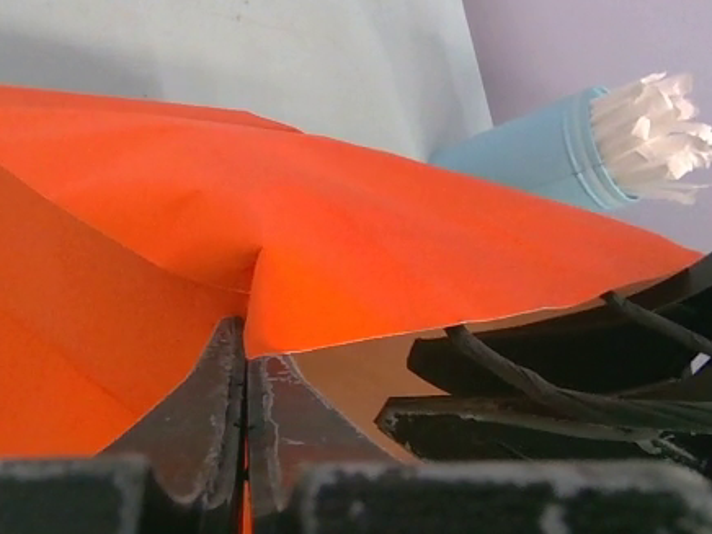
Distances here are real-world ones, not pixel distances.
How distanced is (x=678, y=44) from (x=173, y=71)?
1.788 feet

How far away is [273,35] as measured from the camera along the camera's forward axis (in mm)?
561

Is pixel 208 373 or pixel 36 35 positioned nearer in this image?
pixel 208 373

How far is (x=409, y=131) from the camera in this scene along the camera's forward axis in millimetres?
679

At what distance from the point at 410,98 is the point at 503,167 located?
0.124m

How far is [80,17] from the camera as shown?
42.1cm

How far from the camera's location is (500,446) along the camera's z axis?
0.740ft

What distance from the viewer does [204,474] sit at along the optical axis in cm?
7.2

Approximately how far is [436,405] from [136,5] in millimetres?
361

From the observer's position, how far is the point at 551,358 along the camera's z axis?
0.824ft

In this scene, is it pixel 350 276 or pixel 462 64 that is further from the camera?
pixel 462 64

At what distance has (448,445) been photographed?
23.2 cm

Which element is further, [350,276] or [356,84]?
[356,84]

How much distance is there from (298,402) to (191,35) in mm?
448

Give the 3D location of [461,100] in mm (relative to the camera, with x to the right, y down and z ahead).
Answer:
(110, -179, 772)

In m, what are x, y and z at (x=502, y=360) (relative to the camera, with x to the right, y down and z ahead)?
(0.048, 0.031, 0.247)

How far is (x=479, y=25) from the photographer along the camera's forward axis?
900 millimetres

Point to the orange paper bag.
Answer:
[49,235]
